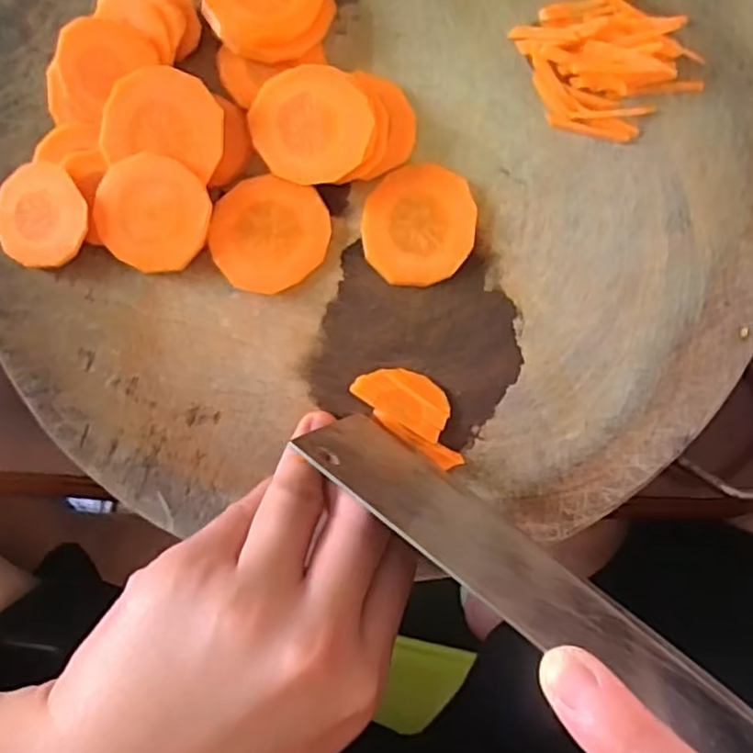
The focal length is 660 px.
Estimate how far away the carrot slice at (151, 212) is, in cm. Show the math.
Opposite edges: (150, 153), (150, 273)
Actual size ≈ 4.7 cm
Size in the image = 273 − 153 = 120 px
Depth = focal length × actual size / size in the image = 660 × 4.7 / 120 = 25.9 cm
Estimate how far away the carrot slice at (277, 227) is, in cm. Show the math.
Opposite edges: (208, 234), (331, 234)
Actual size ≈ 5.0 cm
Size in the image = 331 − 208 = 123 px
Depth = focal length × actual size / size in the image = 660 × 5.0 / 123 = 26.8 cm
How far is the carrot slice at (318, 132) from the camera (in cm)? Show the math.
Opposite edges: (248, 124), (374, 124)
Actual size ≈ 5.0 cm
Size in the image = 374 − 248 = 126 px
Depth = focal length × actual size / size in the image = 660 × 5.0 / 126 = 26.2 cm
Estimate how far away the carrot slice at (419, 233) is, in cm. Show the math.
Opposite edges: (419, 164), (419, 286)
Actual size ≈ 5.0 cm
Size in the image = 286 − 164 = 122 px
Depth = focal length × actual size / size in the image = 660 × 5.0 / 122 = 27.0 cm
